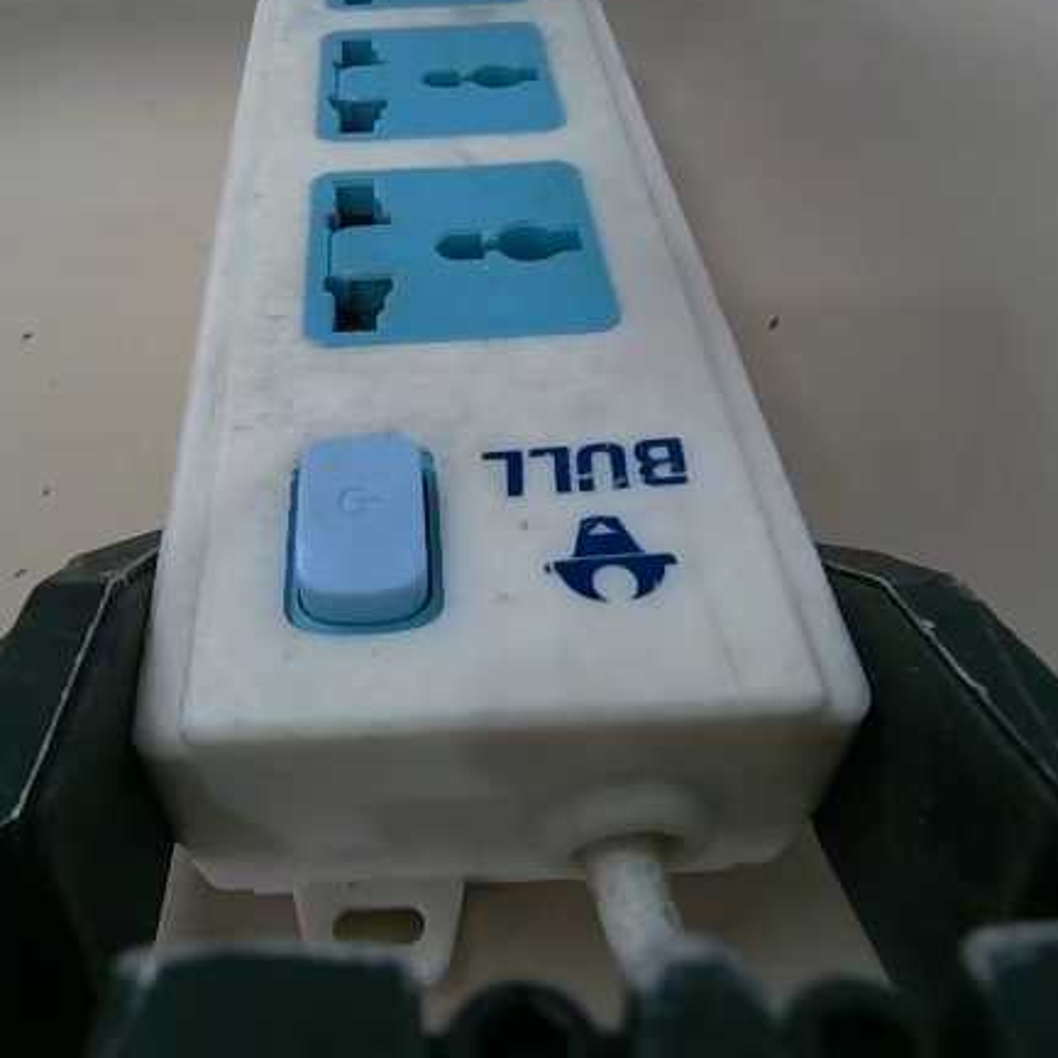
the power strip measured width (m):
0.058
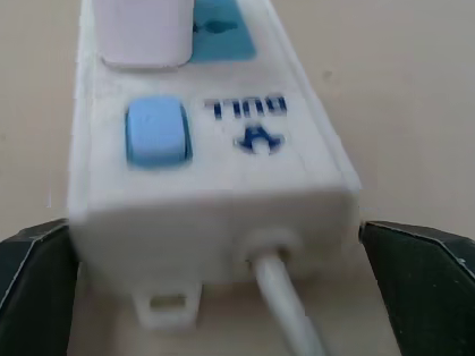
the blue switch measured width (m):
0.013
